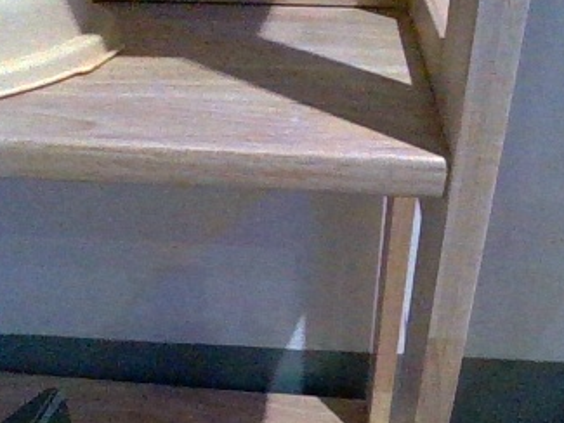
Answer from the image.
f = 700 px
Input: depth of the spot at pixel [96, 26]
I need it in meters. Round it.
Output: Looks like 0.39 m.
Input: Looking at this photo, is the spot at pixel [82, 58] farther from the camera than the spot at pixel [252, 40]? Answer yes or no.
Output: No.
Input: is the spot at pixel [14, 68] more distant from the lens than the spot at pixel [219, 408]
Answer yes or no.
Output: No.
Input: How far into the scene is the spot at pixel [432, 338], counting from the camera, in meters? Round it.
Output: That's 0.31 m.
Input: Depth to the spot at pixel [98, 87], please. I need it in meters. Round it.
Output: Close to 0.35 m.
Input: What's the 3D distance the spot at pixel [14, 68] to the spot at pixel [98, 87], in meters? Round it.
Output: Around 0.04 m, point to point.
